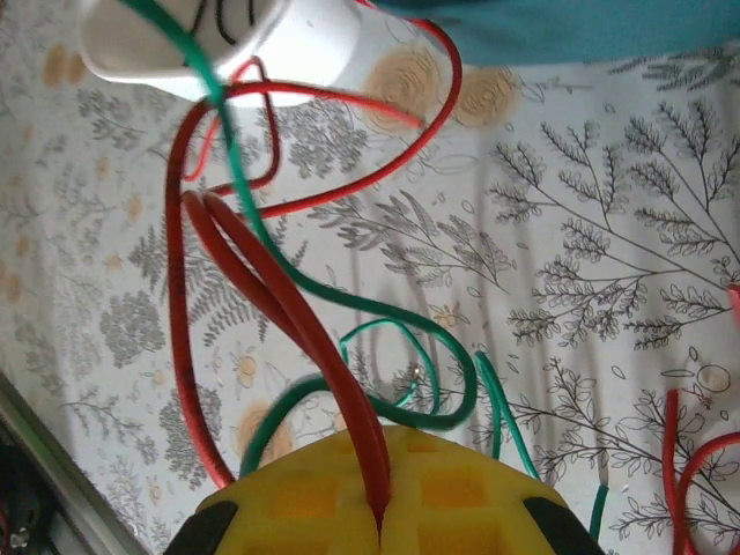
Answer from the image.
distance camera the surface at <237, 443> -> Measured from the camera, the surface at <237, 443> is 25.1 centimetres away.
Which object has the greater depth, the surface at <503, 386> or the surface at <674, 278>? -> Ranking the surface at <503, 386> and the surface at <674, 278> by depth, the farther comes out as the surface at <503, 386>.
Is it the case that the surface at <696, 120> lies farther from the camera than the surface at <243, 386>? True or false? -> False
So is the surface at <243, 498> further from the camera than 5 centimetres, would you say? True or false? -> True
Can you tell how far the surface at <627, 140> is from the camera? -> The surface at <627, 140> sits 16.6 centimetres from the camera.
